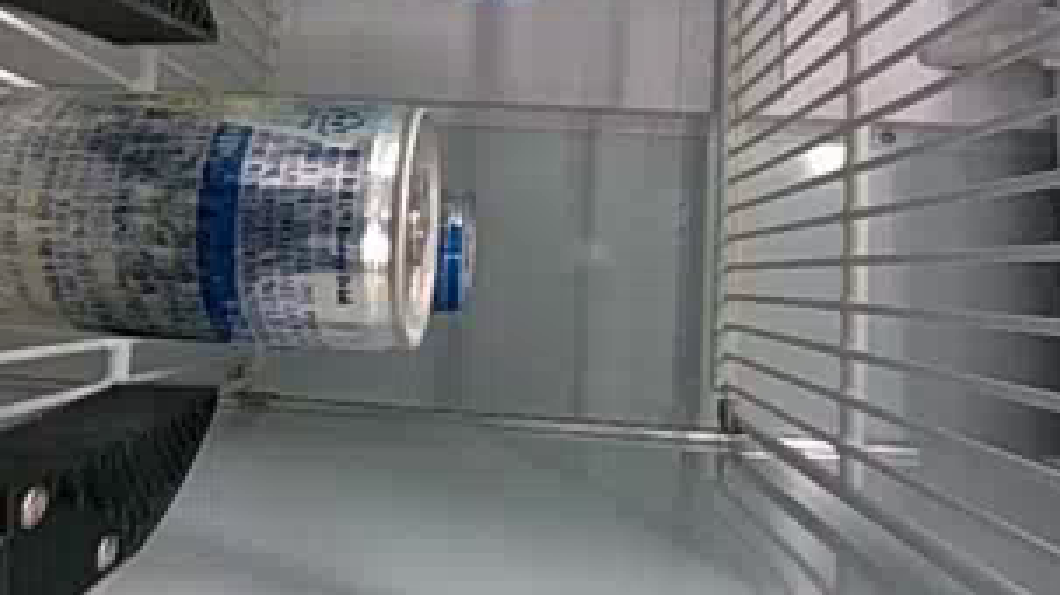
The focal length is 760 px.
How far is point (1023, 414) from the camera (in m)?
0.446
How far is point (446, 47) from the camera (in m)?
0.476
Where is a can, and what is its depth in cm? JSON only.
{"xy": [138, 215], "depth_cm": 14.3}
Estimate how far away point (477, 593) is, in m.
0.195
